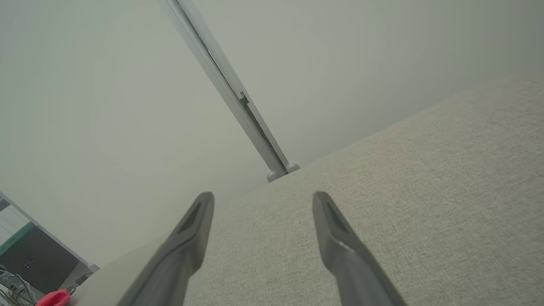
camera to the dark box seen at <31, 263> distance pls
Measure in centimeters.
133.7 cm
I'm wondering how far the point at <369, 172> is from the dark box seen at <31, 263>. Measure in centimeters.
202.1 cm
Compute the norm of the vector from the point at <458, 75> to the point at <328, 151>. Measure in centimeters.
37.1 cm
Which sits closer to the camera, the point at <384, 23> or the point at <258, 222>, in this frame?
The point at <258, 222>
